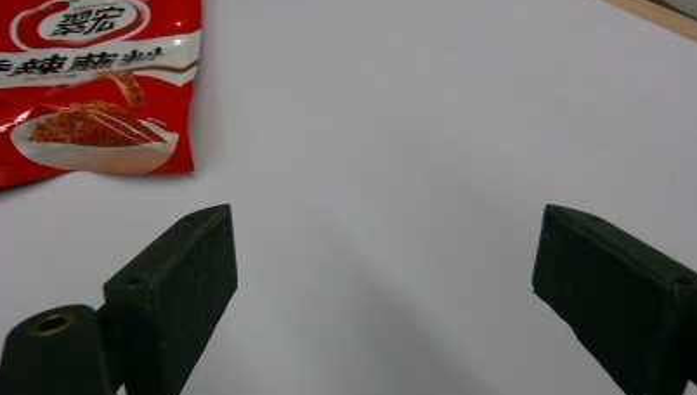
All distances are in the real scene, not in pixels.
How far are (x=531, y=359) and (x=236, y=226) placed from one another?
138 millimetres

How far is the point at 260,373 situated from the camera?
0.461 ft

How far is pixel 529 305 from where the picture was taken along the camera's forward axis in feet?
0.527

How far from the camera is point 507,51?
0.880ft

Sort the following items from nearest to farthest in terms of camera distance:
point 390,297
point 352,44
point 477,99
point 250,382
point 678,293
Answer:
point 678,293, point 250,382, point 390,297, point 477,99, point 352,44

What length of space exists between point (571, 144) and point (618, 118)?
46 mm

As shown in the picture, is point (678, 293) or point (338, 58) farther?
point (338, 58)

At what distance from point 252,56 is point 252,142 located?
0.079 m

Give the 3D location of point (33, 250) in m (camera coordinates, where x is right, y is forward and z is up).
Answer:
(-0.137, 0.164, -0.023)

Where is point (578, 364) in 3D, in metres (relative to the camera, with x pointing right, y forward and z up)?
(0.091, 0.148, -0.067)

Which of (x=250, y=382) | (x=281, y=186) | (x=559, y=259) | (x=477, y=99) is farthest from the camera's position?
(x=477, y=99)

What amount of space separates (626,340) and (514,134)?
16.9 cm

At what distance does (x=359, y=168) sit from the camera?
0.199 metres

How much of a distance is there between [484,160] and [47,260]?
0.215 metres

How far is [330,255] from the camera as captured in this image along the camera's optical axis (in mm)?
169

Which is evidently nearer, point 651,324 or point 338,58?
point 651,324

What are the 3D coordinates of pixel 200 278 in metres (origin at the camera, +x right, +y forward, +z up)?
(-0.031, 0.079, -0.017)

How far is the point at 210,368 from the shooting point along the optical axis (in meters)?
0.141

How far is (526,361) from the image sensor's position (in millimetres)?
147

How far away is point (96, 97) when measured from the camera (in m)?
0.185

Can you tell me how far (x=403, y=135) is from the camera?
21.5 centimetres

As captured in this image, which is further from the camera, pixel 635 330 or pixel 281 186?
pixel 281 186

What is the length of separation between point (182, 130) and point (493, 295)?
165mm
